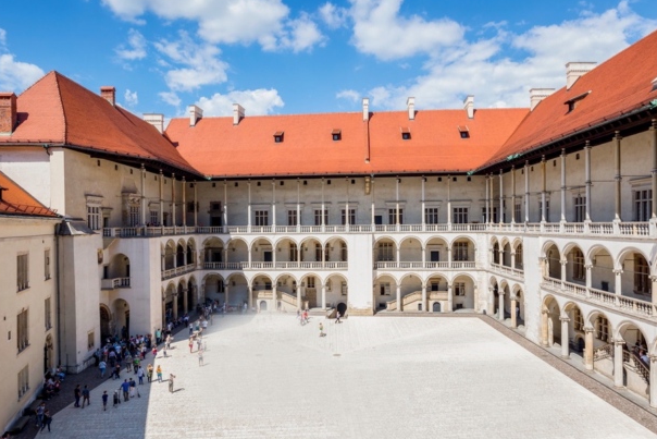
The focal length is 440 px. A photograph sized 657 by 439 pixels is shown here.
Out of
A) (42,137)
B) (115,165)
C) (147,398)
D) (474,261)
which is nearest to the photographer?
(147,398)

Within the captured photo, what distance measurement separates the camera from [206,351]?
25.5 m

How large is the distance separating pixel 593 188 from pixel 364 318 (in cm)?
1768

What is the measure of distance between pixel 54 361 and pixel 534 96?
38.0 m

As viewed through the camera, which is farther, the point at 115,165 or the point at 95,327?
the point at 115,165

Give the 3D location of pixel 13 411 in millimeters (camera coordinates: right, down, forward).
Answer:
(-11686, 7142, 16978)

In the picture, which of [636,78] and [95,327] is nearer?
[636,78]

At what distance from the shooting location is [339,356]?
24.0 m

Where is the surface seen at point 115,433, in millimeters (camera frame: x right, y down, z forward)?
(-7542, 7602, 16014)

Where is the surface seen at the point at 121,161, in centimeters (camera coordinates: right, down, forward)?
(-1284, -357, 2848)

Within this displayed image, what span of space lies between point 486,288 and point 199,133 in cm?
2779

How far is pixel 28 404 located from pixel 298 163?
2302 centimetres

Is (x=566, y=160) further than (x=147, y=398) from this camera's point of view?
Yes

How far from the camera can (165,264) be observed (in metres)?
33.0

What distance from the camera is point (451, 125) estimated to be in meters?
37.9

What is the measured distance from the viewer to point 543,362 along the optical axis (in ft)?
71.1

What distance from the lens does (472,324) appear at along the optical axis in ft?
98.8

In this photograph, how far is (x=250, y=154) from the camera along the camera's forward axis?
123ft

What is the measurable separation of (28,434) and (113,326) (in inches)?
449

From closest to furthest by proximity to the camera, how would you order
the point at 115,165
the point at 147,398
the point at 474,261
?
the point at 147,398 → the point at 115,165 → the point at 474,261

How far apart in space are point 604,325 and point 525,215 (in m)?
7.90

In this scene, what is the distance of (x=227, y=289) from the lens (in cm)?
3576

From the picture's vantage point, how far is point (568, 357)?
21981 millimetres
